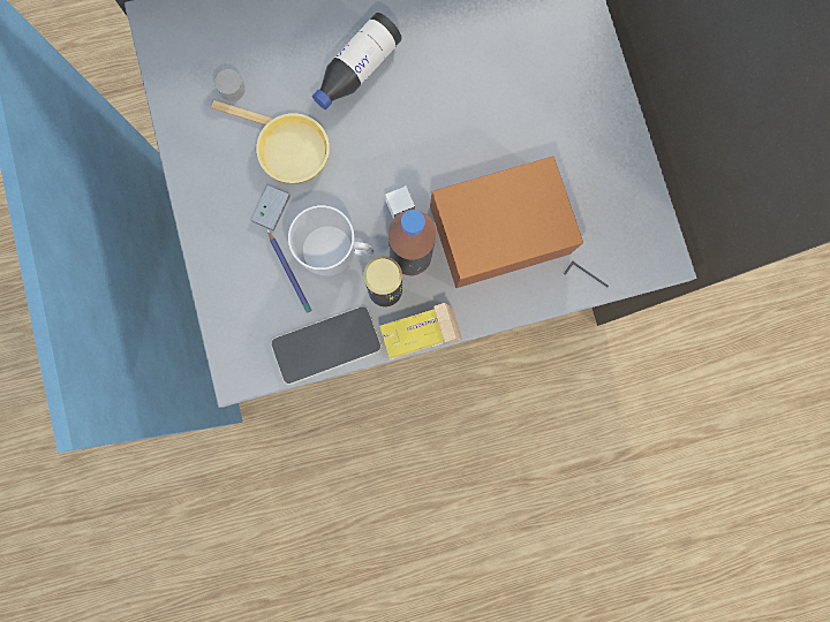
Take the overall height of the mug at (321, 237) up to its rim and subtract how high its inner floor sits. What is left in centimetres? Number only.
8
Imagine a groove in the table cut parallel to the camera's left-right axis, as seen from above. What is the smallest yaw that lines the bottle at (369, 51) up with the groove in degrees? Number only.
50
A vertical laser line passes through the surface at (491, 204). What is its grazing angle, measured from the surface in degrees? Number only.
90
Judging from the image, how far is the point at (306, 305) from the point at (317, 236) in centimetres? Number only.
11
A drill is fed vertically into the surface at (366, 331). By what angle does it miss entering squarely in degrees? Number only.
0
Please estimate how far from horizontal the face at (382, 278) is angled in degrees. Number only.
0
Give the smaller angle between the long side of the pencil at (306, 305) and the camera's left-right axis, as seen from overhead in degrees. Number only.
62
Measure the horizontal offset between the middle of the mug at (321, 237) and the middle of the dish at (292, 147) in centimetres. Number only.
17
